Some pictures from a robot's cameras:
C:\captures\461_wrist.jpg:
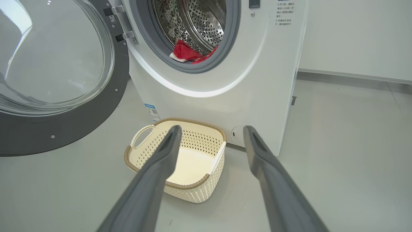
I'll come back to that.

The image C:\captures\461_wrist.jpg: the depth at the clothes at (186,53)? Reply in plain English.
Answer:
Measured from the camera, the clothes at (186,53) is 0.524 m away.
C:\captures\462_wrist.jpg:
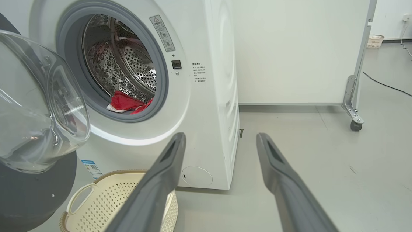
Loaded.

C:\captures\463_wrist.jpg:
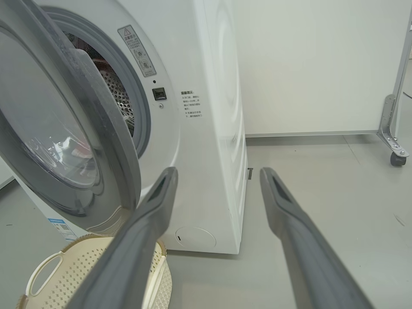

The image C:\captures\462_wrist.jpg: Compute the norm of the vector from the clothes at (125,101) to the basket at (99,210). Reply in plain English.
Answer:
The 3D distance between the clothes at (125,101) and the basket at (99,210) comes to 0.361 m.
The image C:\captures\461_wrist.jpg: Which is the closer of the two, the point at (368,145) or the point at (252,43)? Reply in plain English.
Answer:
Out of the point at (368,145) and the point at (252,43), closest to the camera is the point at (252,43).
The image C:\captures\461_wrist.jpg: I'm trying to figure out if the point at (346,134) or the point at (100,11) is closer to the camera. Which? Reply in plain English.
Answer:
Looking at the point at (346,134) and the point at (100,11), the camera sits closer to the point at (100,11).
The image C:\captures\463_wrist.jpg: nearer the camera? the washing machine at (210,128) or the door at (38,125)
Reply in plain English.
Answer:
Of the washing machine at (210,128) and the door at (38,125), the camera is closer to the washing machine.
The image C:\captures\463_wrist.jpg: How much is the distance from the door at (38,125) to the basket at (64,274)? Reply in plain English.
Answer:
Going straight from the door at (38,125) to the basket at (64,274) covers 0.360 m.
